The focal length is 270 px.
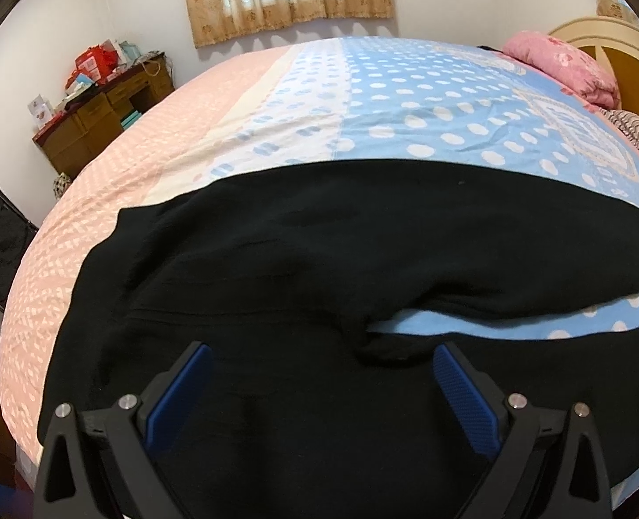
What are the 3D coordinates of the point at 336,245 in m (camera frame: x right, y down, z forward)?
(0.011, -0.009, 0.169)

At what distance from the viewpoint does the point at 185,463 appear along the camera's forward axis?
4.00 inches

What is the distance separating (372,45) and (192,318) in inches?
43.49

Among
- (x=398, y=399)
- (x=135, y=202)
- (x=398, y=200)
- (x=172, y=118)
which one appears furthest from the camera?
(x=172, y=118)

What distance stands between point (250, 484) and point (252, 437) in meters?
0.027

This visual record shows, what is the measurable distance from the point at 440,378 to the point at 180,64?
8.651 ft

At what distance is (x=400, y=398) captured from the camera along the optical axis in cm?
11.7

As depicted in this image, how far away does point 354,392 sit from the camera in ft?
0.400

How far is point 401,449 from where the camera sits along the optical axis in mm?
102

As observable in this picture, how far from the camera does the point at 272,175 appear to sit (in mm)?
238

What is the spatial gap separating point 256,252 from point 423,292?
104 millimetres

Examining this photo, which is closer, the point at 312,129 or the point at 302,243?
the point at 302,243

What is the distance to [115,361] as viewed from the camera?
13.1 cm

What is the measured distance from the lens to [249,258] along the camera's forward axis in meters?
0.162

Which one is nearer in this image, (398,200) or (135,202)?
(398,200)

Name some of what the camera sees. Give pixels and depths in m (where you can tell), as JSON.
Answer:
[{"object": "wooden headboard", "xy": [628, 56]}, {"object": "wooden dresser", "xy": [104, 117]}, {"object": "pink pillow", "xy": [558, 64]}, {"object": "bed", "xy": [417, 100], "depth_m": 0.353}]

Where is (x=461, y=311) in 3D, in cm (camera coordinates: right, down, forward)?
(8.7, 3.1, 14.7)

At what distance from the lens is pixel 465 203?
0.654 ft
